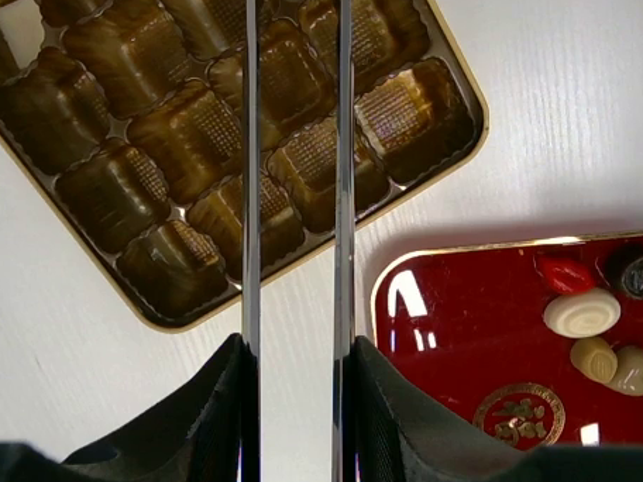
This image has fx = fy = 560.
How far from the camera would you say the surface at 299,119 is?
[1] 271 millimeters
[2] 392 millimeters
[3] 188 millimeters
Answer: [1]
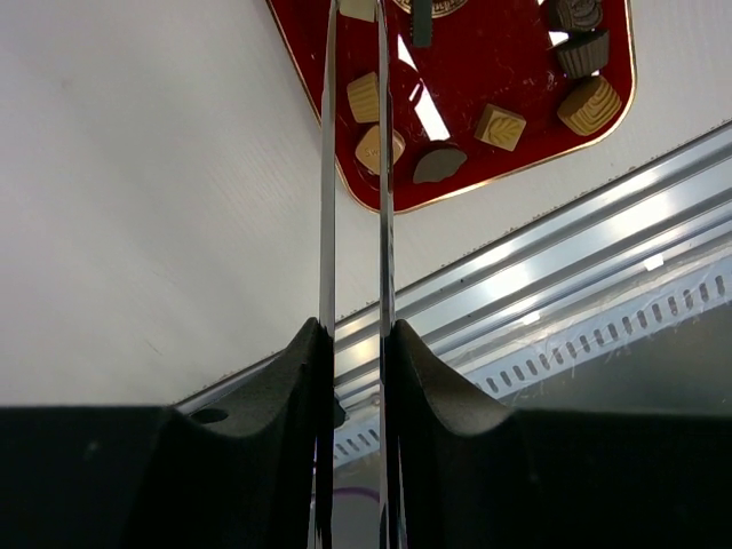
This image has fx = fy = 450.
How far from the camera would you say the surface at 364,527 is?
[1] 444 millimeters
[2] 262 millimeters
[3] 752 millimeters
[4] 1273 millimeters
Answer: [1]
